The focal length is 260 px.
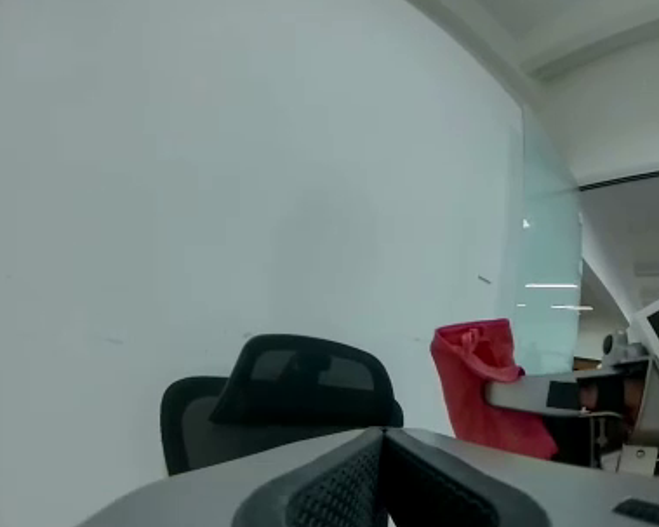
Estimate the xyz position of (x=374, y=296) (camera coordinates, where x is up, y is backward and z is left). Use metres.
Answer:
(-0.089, -0.697, -0.121)

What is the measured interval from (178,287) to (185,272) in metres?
0.035

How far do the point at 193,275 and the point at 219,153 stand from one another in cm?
28.5

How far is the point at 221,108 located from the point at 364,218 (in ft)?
1.512

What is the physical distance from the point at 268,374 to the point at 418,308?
48.9cm

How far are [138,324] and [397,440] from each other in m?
0.580

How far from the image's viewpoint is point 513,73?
1479mm

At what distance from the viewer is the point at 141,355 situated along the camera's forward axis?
473 mm

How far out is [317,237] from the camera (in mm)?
662

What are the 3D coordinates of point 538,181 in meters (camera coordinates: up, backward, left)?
(0.470, -1.096, -1.061)

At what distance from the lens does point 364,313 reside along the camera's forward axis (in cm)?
67.6

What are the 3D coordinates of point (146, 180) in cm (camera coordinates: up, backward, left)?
(18.7, -53.1, 39.9)

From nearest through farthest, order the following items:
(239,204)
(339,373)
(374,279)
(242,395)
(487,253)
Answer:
(242,395), (339,373), (239,204), (374,279), (487,253)

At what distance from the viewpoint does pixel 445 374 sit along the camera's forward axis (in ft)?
0.628

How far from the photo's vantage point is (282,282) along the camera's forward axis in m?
0.611

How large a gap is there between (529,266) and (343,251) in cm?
91.4

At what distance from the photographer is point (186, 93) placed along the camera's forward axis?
57.9cm

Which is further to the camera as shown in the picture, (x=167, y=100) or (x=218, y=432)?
(x=167, y=100)

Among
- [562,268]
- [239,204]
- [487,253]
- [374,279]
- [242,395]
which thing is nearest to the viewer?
[242,395]

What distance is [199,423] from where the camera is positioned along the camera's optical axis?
0.420 meters

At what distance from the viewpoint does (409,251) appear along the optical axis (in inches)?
30.10

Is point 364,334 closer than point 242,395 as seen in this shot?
No

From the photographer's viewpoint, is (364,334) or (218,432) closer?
(218,432)
